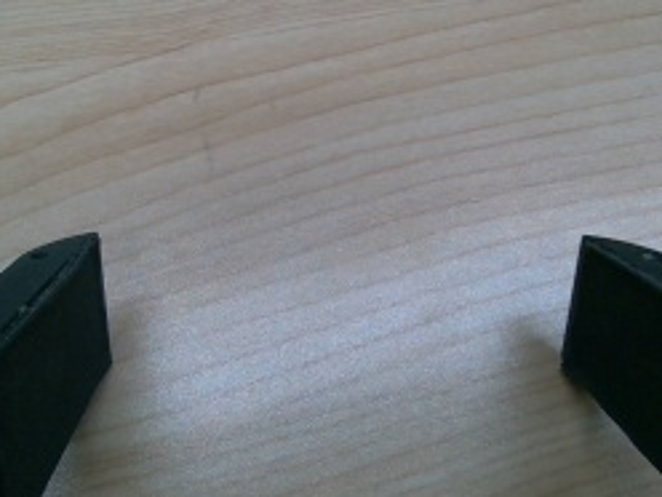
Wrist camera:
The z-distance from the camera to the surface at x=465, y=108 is 13.3 cm.
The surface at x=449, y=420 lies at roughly 10.3 cm from the camera.
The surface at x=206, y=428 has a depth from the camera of 9.9 cm.
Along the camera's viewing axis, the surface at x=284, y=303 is 11.0 cm out.
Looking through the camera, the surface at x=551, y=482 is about 10.0 cm away.
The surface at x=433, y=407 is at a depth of 10.4 cm.
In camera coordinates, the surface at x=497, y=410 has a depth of 10.4 cm.
